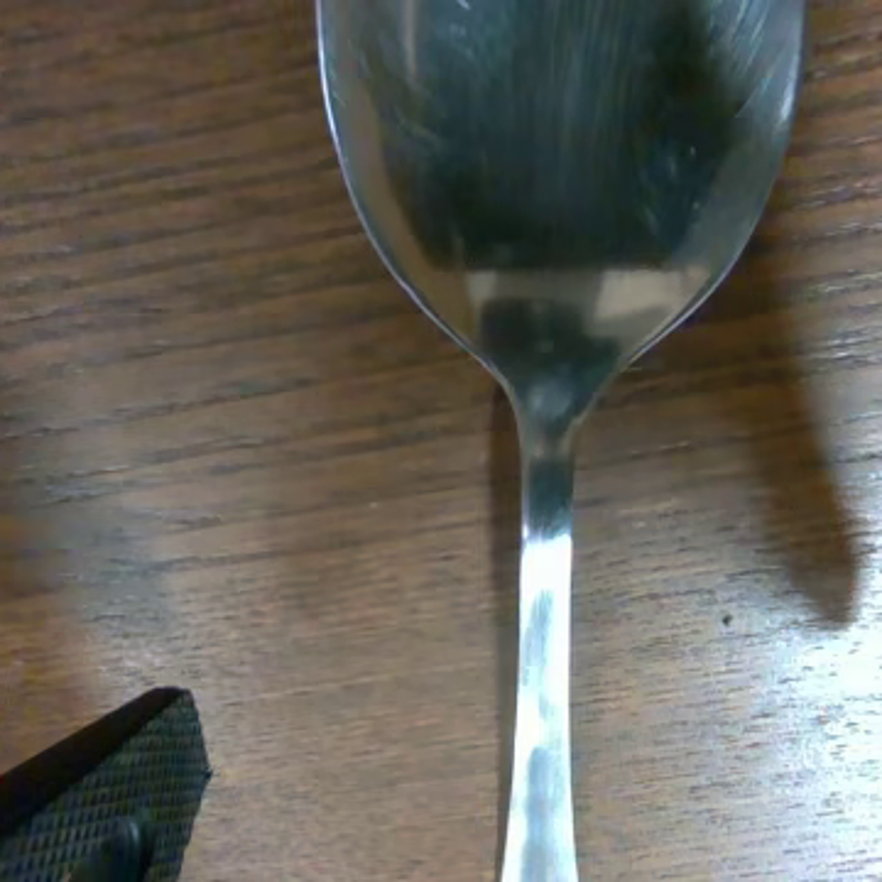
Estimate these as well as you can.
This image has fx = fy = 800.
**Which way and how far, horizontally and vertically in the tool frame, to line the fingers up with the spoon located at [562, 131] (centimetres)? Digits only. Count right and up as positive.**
0.2, 6.6

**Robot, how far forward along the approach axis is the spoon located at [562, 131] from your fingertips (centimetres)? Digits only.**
0.7

